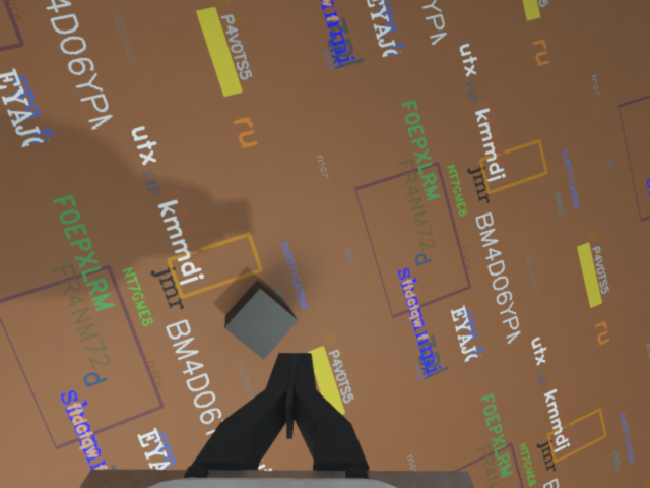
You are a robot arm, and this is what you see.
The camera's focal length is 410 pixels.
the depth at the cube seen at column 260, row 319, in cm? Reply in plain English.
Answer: Looking through the camera, the cube seen at column 260, row 319 is about 23.7 centimetres away.
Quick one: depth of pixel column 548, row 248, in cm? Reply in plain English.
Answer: Pixel column 548, row 248 appears at a camera distance of 31.4 centimetres.
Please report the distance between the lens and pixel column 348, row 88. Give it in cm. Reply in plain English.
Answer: Pixel column 348, row 88 is at a depth of 27.0 centimetres.
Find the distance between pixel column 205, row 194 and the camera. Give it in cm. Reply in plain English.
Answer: Pixel column 205, row 194 appears at a camera distance of 25.4 centimetres.
